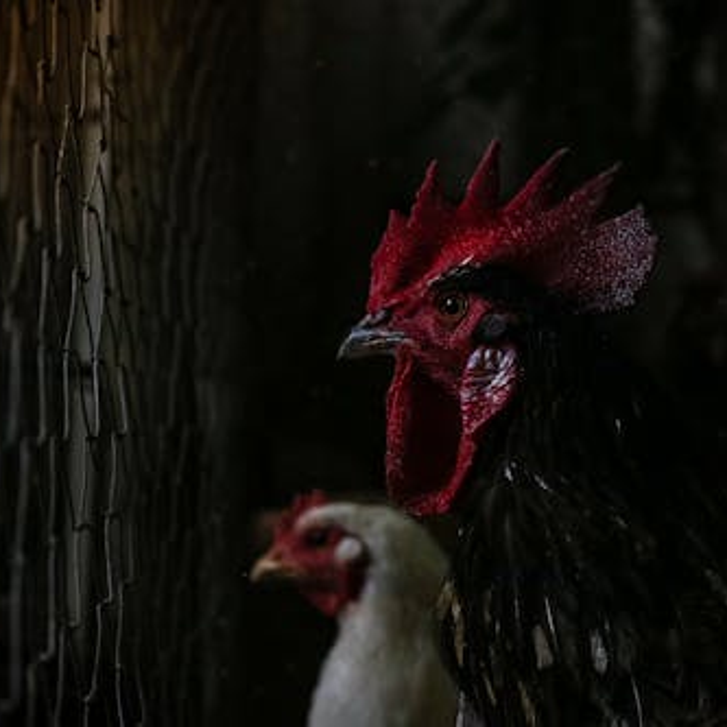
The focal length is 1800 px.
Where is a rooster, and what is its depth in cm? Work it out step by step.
Position in the image: (568, 479)
Edge pixels: (424, 177), (695, 723)
Size in the image = √((695 - 424)² + (723 - 177)²) = 610 px
Actual size ≈ 25.0 cm
Distance from the camera = focal length × actual size / size in the image = 1800 × 25.0 / 610 = 73.8 cm
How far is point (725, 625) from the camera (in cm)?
72.7
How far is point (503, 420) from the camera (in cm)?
74.4
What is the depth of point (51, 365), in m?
0.882
